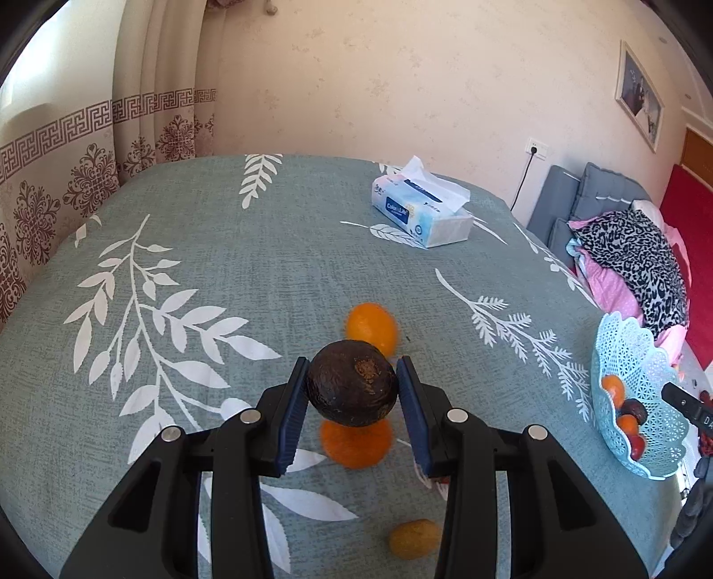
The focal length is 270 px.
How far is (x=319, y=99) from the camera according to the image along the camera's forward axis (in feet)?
2.768

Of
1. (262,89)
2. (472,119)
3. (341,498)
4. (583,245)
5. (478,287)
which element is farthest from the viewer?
(583,245)

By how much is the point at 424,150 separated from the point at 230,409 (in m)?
1.207

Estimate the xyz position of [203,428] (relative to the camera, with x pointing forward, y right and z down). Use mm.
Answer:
(137, -93, 83)

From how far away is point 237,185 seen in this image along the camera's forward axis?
0.362 metres

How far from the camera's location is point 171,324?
0.186 m

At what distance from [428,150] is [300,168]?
0.871 metres

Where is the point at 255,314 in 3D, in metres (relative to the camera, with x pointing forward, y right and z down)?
(0.212, -0.079, 0.016)

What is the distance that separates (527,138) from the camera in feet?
3.413

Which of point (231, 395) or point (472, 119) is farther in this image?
point (472, 119)

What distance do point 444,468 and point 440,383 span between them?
0.468ft

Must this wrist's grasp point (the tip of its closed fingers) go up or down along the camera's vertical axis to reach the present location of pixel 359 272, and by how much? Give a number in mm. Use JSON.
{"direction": "up", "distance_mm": 56}

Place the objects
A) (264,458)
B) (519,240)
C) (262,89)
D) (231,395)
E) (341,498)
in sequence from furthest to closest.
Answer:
(262,89), (519,240), (231,395), (341,498), (264,458)

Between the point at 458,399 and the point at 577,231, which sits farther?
the point at 577,231

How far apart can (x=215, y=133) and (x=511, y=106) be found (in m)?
1.326

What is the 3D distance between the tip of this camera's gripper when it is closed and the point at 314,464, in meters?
0.070

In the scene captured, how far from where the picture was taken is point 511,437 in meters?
0.066

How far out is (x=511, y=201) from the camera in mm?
1292

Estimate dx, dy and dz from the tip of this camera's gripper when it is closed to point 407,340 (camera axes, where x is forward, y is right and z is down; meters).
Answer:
(0.092, 0.045, 0.003)

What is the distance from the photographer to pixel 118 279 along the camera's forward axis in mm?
193

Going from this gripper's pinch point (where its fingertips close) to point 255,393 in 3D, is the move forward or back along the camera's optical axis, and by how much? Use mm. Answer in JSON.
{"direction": "forward", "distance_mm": 33}

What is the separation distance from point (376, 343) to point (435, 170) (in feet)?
3.847

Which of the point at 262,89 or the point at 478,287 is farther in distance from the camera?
the point at 262,89

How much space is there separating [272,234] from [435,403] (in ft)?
0.853

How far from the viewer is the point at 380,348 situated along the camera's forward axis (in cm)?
18.6

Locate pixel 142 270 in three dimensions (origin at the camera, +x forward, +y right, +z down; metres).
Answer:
(0.212, -0.209, -0.023)

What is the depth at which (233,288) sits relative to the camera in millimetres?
226
